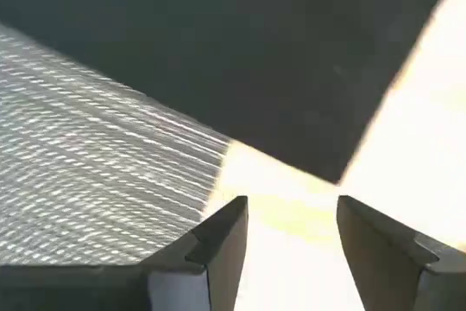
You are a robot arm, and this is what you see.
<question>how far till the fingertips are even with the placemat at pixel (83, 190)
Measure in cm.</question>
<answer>4.8 cm.</answer>
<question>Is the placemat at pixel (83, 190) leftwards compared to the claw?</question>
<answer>Yes.</answer>
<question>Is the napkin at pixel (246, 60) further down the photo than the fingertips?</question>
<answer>No.</answer>
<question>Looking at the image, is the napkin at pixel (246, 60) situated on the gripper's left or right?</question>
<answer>Left.</answer>
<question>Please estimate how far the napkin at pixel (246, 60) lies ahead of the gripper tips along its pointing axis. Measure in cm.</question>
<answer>5.5 cm.</answer>
